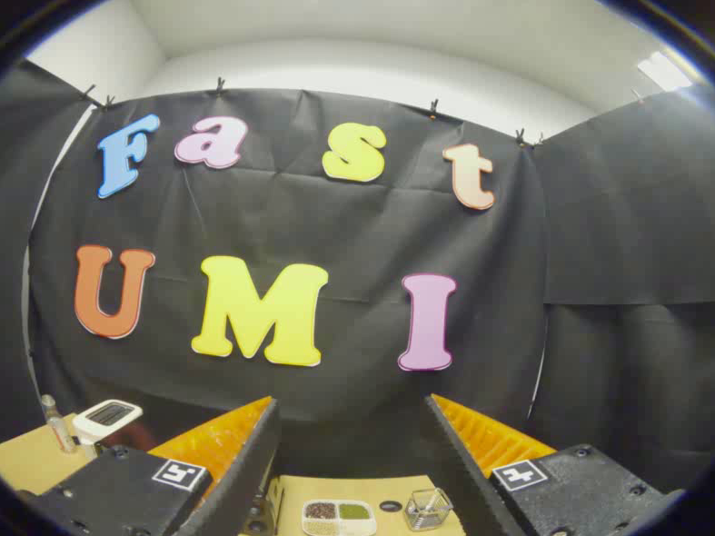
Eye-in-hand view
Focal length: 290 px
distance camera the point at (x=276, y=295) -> The distance between the lens and the point at (x=276, y=295) is 749 millimetres.
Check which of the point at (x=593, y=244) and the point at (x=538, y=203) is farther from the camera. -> Between the point at (x=593, y=244) and the point at (x=538, y=203), the more distant from the lens is the point at (x=538, y=203).
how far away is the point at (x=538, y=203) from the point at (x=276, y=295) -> The direct distance between the point at (x=276, y=295) and the point at (x=538, y=203) works out to 948 millimetres.
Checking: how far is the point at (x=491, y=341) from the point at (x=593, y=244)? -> The direct distance between the point at (x=491, y=341) and the point at (x=593, y=244) works out to 473 millimetres.
